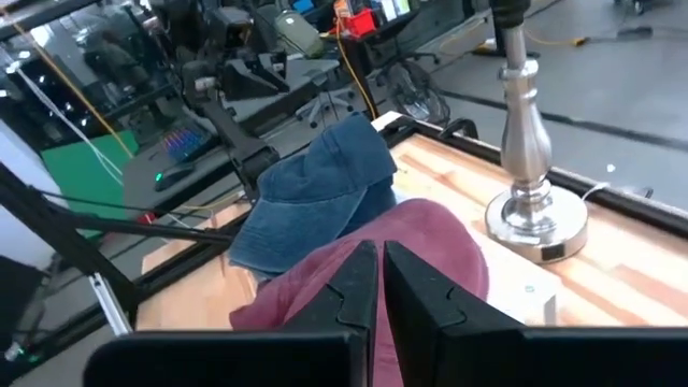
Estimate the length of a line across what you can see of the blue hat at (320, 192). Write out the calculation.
Real span ≈ 20.7 cm
Opposite edges: (230, 249), (387, 150)
Span in pixels = √((387 − 230)² + (249 − 150)²) = 186 px
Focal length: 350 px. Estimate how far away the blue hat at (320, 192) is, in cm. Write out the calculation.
Depth = focal length × real span / span in pixels = 350 × 20.7 / 186 = 39.0 cm
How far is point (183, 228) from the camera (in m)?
0.698
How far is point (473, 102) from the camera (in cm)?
269.3
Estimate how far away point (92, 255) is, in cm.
63.7
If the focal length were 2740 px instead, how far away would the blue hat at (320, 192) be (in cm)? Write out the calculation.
Depth = focal length × real span / span in pixels = 2740 × 20.7 / 186 = 304.9 cm
